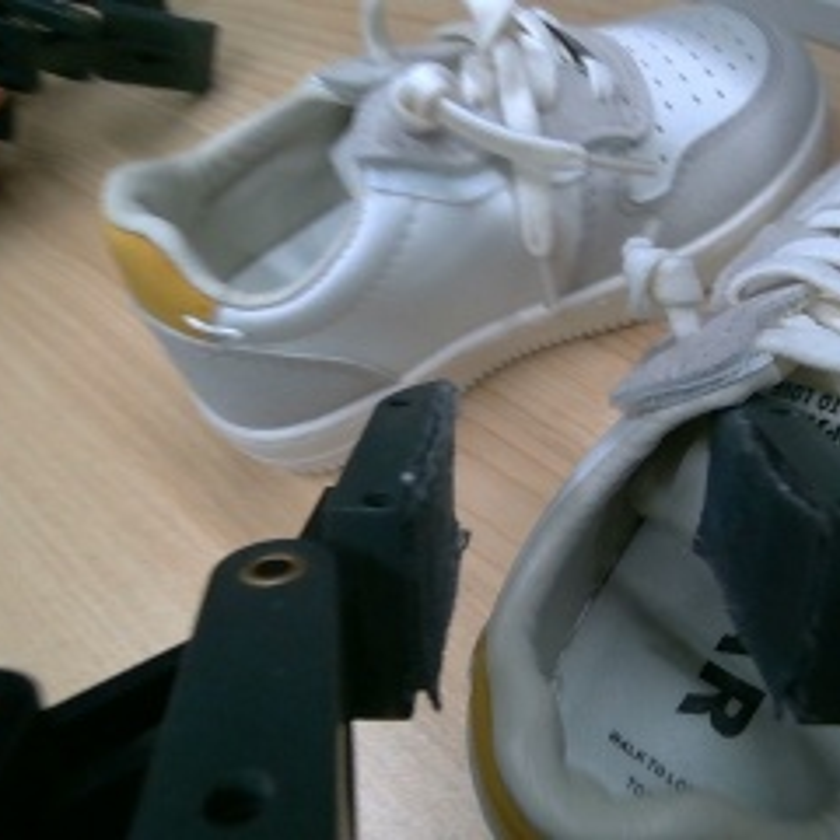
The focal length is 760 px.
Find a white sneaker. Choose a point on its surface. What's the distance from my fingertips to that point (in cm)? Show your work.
Where the fingertips would meet: at (580, 463), depth ≈ 11.2 cm
White sneaker: at (365, 250), depth ≈ 13.9 cm
Forward = object depth - fingertip depth = 13.9 - 11.2 = 2.7 cm
Right of the fingertips ≈ -3.7 cm
Down from the fingertips ≈ -3.7 cm
Total distance = √(forward² + right² + down²) = √(2.7² + (-3.7)² + (-3.7)²) = 5.9 cm
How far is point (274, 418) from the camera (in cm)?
16.4
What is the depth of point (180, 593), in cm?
18.4
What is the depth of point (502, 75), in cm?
14.0
